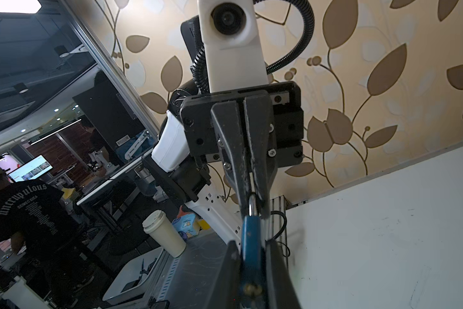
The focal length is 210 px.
Q1. What's the left/right, up/down, in/out move that gets the jaws onto the silver shackle at (252,205) (cm)? Leave out the unit. Positive means right and up and forward.
A1. [0.1, 0.4, 2.2]

